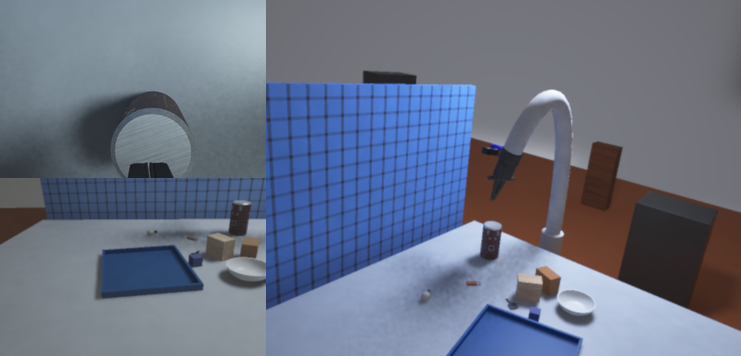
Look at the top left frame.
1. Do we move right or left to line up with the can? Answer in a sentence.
I'm going with right.
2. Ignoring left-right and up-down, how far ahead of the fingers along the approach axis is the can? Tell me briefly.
Close to 0.078 meters.
